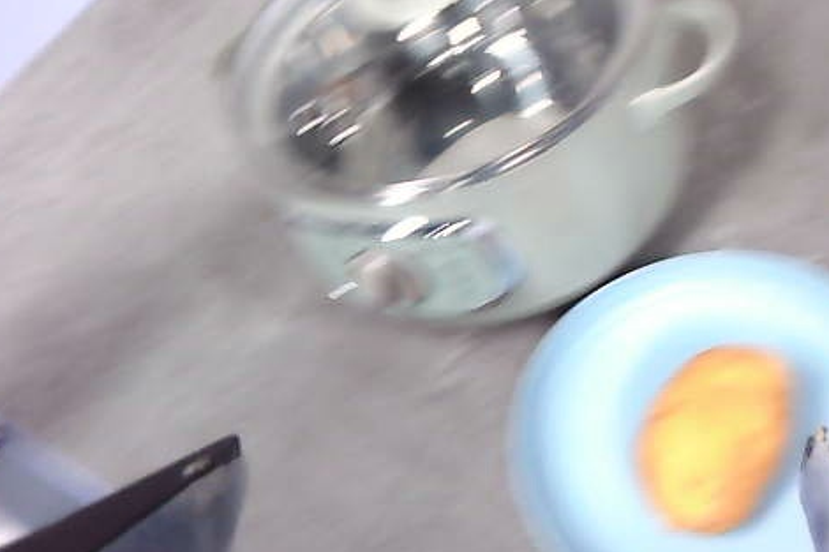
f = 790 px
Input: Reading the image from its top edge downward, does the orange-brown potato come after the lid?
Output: Yes.
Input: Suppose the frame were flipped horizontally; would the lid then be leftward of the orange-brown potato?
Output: No.
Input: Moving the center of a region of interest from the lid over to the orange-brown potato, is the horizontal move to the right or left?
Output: Right.
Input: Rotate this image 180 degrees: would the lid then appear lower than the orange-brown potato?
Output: Yes.
